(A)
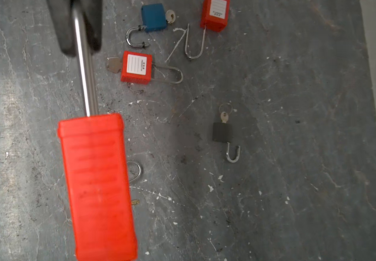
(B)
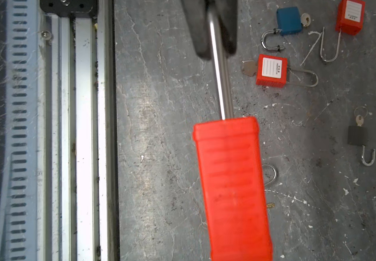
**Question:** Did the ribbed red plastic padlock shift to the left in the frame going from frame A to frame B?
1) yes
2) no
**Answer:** 2) no

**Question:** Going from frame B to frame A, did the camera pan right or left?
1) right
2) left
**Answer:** 1) right

